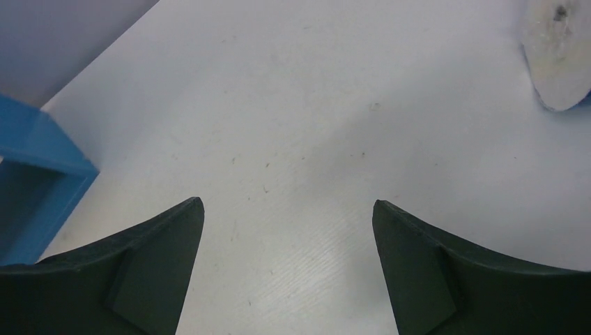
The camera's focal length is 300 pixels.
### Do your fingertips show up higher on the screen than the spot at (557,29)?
no

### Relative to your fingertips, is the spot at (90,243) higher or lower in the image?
lower

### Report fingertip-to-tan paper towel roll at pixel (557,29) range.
~0.235 meters

